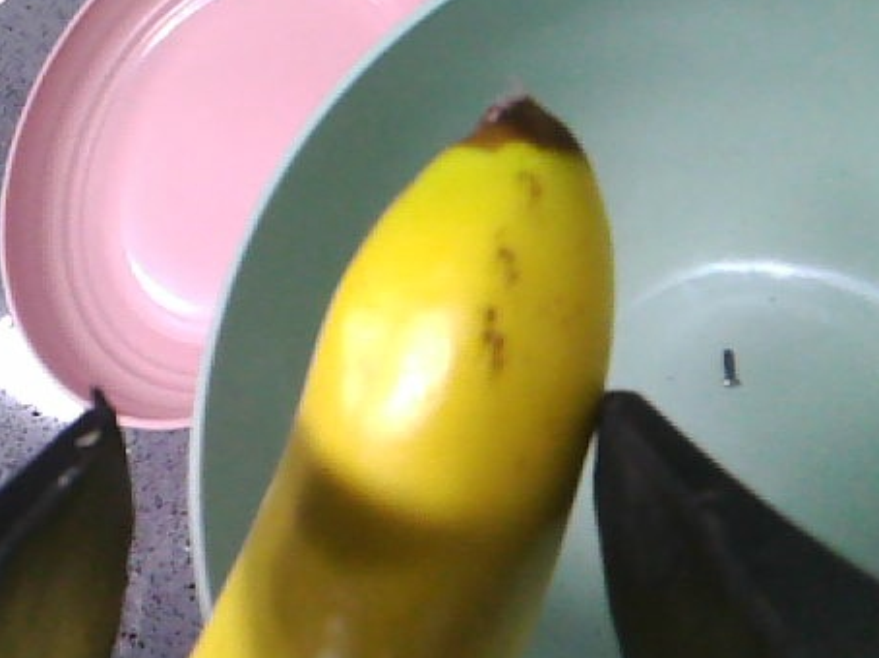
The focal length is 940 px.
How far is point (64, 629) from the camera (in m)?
0.090
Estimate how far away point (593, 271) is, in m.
0.105
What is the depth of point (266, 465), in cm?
21.9
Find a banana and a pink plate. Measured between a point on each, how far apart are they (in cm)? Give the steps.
Banana: at (390, 573), depth ≈ 9.8 cm
Pink plate: at (179, 86), depth ≈ 37.3 cm
Difference across the image ≈ 11.1 cm
Depth difference = 37.3 - 9.8 = 27.5 cm
Distance = √(difference across the image² + depth difference²) = √(11.1² + 27.5²) = 29.7 cm
